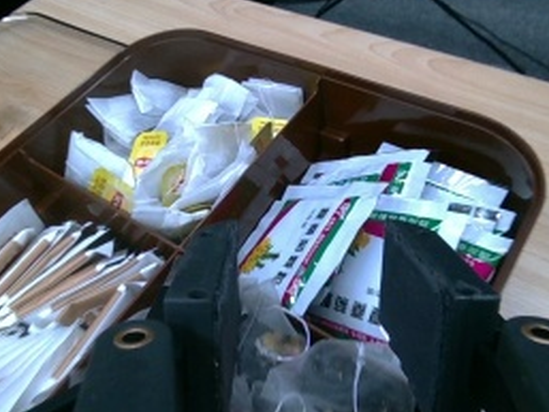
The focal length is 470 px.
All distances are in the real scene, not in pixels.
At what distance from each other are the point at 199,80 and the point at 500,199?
7.89 inches

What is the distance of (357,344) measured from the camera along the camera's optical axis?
172 millimetres

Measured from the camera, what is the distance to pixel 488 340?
0.232ft

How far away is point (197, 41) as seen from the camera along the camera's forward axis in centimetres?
29.9

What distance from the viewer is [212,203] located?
0.792ft

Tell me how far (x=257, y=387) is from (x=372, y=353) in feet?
0.15

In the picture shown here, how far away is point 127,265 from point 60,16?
0.36m

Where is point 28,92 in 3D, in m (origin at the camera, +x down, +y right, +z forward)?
(-0.095, -0.207, 0.392)

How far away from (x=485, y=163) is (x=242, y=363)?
0.15 metres

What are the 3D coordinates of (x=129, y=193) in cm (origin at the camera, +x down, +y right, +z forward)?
(-0.7, -8.0, 25.5)

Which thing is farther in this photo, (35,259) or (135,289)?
(35,259)

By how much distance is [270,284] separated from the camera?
197mm

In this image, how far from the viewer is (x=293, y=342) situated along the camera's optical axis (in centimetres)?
17.7

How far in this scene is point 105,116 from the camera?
0.28 meters

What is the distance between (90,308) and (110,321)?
0.01 metres

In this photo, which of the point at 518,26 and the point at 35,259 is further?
the point at 518,26

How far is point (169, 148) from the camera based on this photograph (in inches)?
9.64

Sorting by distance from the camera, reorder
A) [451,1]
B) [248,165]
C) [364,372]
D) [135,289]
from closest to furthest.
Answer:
[364,372] → [135,289] → [248,165] → [451,1]

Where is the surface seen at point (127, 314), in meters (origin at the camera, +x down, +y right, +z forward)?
(0.047, -0.063, 0.197)

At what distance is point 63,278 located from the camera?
22.6 cm

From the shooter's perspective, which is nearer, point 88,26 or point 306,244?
point 306,244

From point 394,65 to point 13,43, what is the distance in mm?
351

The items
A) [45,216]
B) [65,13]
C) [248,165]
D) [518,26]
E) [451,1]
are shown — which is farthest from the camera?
[451,1]
